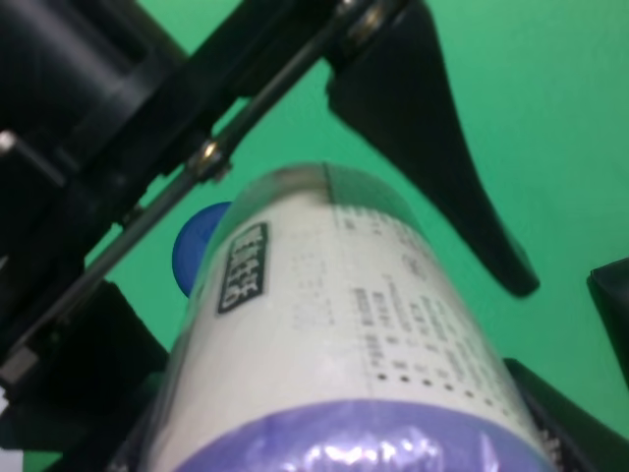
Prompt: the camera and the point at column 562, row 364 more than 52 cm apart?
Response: nope

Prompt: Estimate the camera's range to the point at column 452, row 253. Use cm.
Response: 40.8 cm

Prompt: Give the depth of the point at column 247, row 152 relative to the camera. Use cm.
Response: 41.0 cm

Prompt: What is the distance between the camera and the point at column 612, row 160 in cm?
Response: 39.9 cm

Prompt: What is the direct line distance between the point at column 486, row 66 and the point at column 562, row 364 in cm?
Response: 20.6 cm

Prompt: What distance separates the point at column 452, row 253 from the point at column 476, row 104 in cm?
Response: 10.0 cm

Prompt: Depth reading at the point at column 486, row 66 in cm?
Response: 39.6 cm

